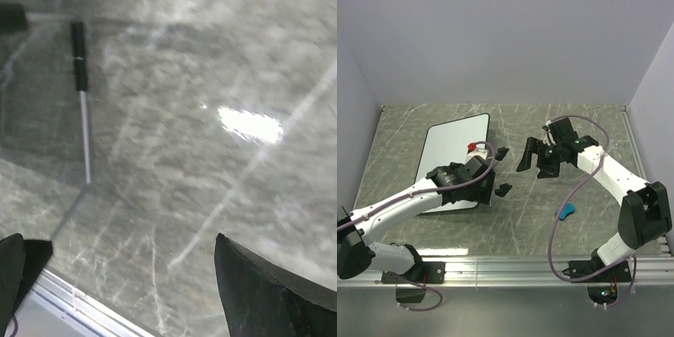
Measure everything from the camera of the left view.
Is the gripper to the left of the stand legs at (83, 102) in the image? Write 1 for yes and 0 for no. 0
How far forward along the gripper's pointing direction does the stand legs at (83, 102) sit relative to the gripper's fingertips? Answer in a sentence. In the pointing direction, the distance still to close between the jaws and the stand legs at (83, 102) is 7.1 inches.
